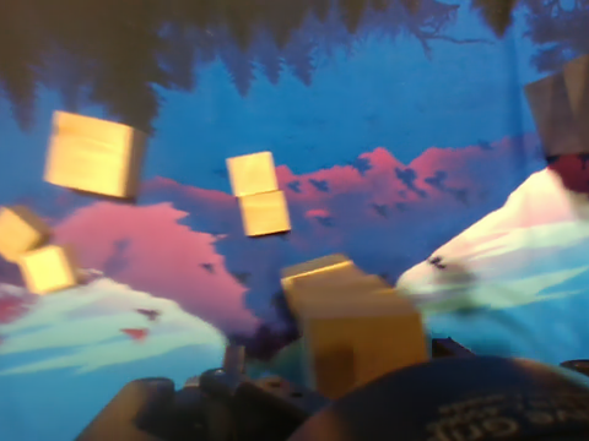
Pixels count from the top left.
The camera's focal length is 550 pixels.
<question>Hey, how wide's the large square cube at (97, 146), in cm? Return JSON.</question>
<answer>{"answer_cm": 6.5}</answer>
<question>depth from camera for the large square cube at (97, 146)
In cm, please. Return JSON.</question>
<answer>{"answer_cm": 38.1}</answer>
